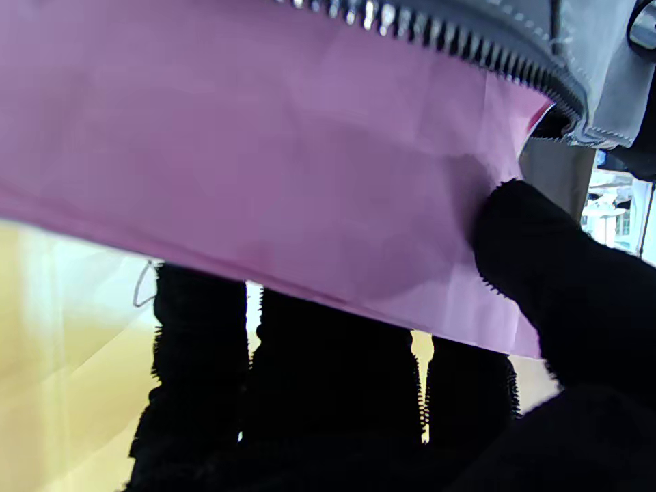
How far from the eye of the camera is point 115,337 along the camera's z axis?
0.39 m

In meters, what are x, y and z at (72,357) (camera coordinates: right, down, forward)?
(-0.232, 0.102, 0.366)

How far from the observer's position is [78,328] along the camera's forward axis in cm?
37.0

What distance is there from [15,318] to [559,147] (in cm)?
103.6

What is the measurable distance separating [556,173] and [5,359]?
1040mm

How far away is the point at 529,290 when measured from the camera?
69mm

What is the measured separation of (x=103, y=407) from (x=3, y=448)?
7.4 centimetres

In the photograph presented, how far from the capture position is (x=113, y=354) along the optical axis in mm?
383

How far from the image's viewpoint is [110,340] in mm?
383

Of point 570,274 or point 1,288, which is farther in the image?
point 1,288

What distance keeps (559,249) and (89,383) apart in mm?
424

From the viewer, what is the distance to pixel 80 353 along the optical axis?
0.37m

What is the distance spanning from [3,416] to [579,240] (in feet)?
1.46

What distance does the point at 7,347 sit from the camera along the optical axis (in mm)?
344

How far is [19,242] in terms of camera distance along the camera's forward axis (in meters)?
0.35

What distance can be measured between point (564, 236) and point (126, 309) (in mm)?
409

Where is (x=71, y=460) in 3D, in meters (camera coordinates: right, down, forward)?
(-0.234, 0.197, 0.365)

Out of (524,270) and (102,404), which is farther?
(102,404)

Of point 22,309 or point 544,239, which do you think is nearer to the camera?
point 544,239

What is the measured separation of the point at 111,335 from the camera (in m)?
0.38

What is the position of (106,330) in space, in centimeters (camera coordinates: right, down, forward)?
(-21.1, 8.1, 38.1)
